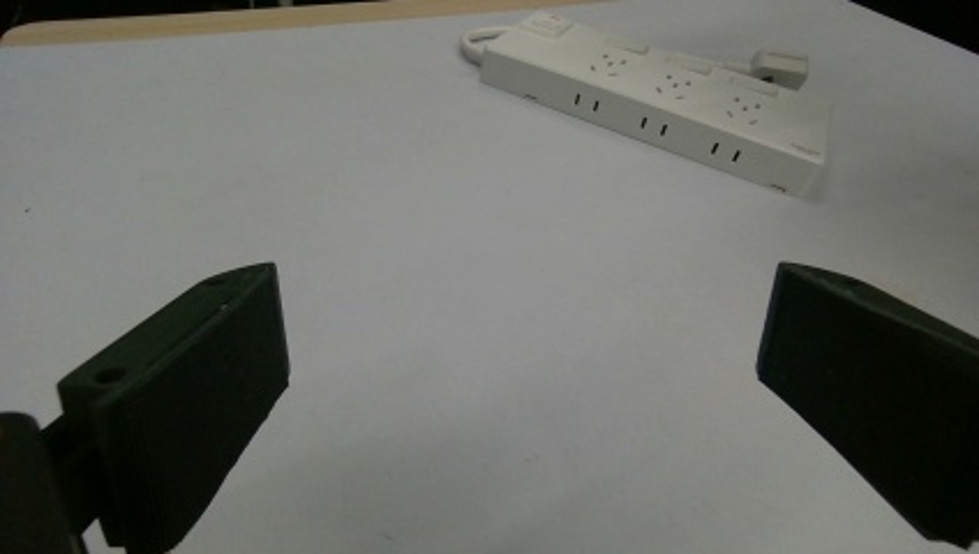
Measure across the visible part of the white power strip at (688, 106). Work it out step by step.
Physical size ≈ 25.4 cm
Endpoints: (480, 35), (825, 154)
Size in the image = √((825 − 480)² + (154 − 35)²) = 365 px
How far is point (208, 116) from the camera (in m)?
0.278
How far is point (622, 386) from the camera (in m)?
0.187
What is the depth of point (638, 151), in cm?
30.3
